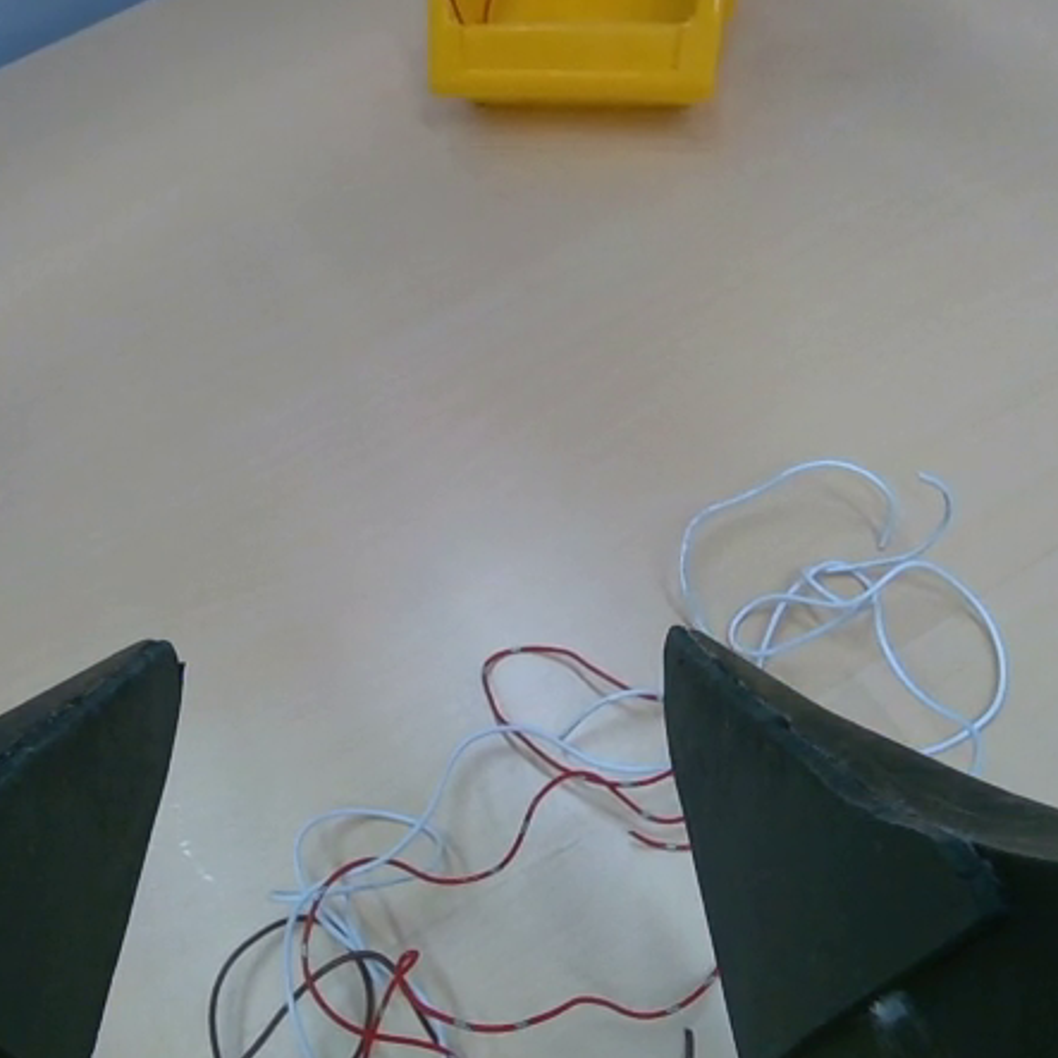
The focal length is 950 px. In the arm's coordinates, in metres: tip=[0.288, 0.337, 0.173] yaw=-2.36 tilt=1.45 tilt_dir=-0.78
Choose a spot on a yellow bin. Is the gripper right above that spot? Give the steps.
Yellow bin: pixel (490, 39)
Spot straight below the gripper: (506, 869)
Error right in the image ≈ 0.013 m
Error up in the image ≈ 0.317 m
Image right, in the arm's axes = (cos(yaw), sin(yaw)) = (cos(-2.36), sin(-2.36)) = (-0.710, -0.704)
Image up, in the arm's axes = (-sin(yaw), cos(yaw)) = (0.704, -0.710)
Move = error right × image right + error up × image up = 0.013 × (-0.710, -0.704) + 0.317 × (0.704, -0.710) = (0.214, -0.234) m
Goal = tip + move = (0.288, 0.337) + (0.214, -0.234) = (0.502, 0.103) m
Distance to move = √(0.214² + (-0.234)²) = 0.317 m
Lined up (within 0.02 m)? 0.317 ≥ 0.02, so no
